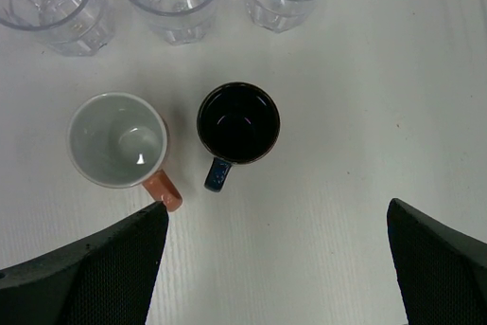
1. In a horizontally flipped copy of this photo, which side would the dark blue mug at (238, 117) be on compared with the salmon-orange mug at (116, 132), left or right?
left
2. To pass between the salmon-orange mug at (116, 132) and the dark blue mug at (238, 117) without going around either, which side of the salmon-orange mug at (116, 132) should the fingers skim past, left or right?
right
